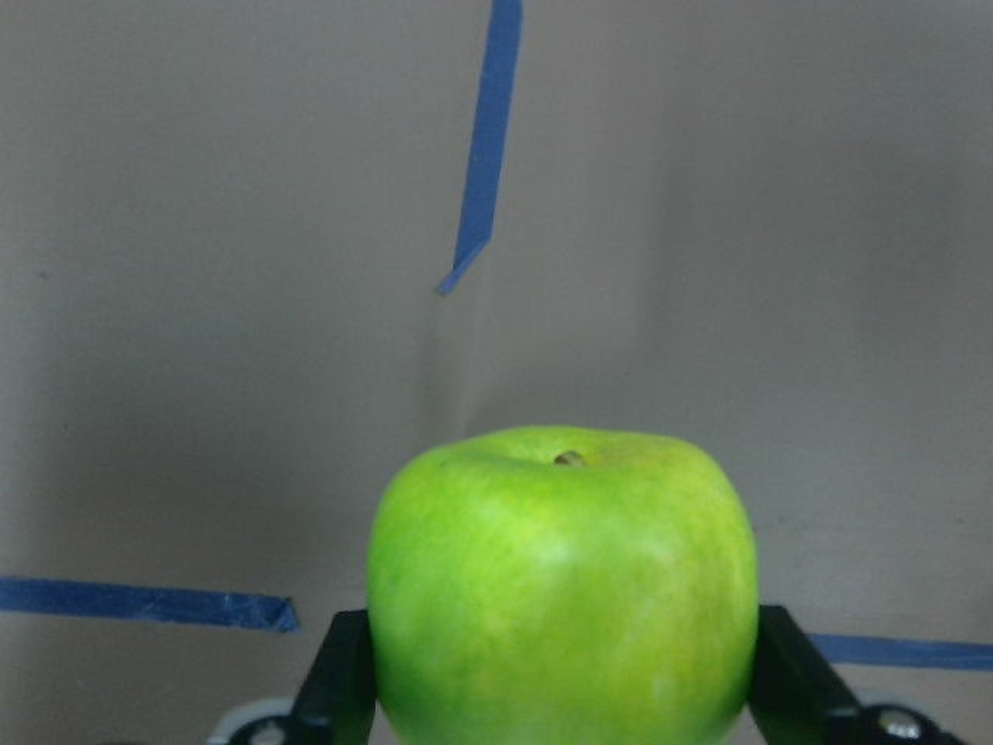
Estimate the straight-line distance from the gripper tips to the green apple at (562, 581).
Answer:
36 mm
